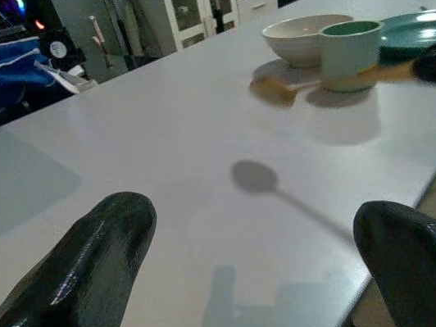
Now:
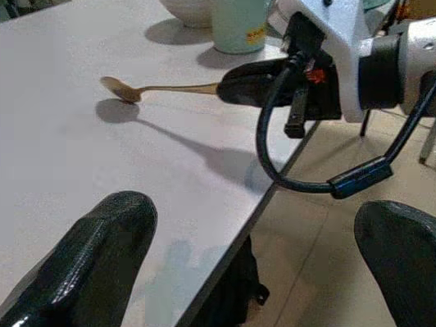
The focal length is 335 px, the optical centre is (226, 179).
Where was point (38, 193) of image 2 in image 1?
[173, 222]
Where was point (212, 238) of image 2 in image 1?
[339, 278]
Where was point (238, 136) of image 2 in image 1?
[356, 175]
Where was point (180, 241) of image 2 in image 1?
[307, 278]
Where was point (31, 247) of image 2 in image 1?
[172, 271]
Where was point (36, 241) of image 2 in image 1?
[175, 265]
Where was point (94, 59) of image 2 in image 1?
[210, 100]
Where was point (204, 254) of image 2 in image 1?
[332, 293]
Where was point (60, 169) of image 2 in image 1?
[189, 201]
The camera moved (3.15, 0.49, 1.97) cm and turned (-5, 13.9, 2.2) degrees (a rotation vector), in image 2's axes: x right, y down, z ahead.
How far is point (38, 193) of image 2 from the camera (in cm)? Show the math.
Match in image 1: (173, 222)
Lens distortion: small
Without the rotation = (173, 222) rotated by (5, -13.9, -2.2) degrees = (87, 198)
Disparity in x = 87 - 38 = 49 px
Pixels from centre = 87 - 226 = -139 px
Depth = (focal length * move right - pixels from centre * move ahead) / disparity = (335 * 3.15 - (-139) * 1.97) / 49 = (1055.25 - (-273.83)) / 49 = 1329.08 / 49 = 27.1 cm
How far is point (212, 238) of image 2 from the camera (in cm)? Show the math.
Match in image 1: (339, 278)
Lens distortion: small
Without the rotation = (339, 278) rotated by (5, -13.9, -2.2) degrees = (255, 240)
Disparity in x = 255 - 212 = 43 px
Pixels from centre = 255 - 226 = 29 px
Depth = (focal length * move right - pixels from centre * move ahead) / disparity = (335 * 3.15 - 29 * 1.97) / 43 = (1055.25 - 57.13) / 43 = 998.12 / 43 = 23.2 cm
